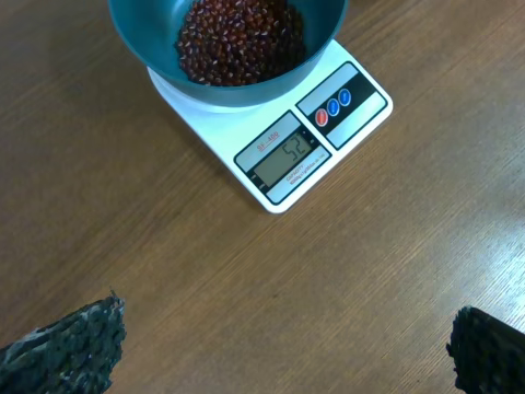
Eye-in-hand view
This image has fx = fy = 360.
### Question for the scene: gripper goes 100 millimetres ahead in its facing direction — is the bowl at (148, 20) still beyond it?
Yes.

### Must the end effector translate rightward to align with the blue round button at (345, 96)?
Yes.

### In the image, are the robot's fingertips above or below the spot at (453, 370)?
Above.

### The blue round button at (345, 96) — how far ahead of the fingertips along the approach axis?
About 260 millimetres.

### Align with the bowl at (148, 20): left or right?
Left.

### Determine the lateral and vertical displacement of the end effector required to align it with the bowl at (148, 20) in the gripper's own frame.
Left 118 millimetres / up 76 millimetres.

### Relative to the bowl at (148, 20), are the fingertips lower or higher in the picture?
Lower.

